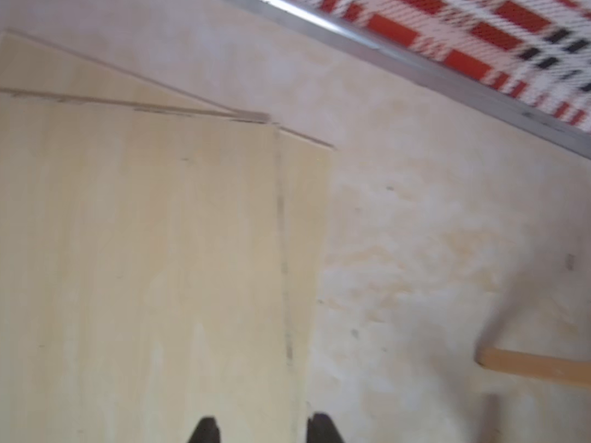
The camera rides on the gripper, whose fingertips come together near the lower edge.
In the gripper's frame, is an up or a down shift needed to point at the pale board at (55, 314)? Move the gripper down.
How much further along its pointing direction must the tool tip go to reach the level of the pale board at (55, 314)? I'd say 14.8 centimeters.
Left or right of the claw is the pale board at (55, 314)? I'd say left.
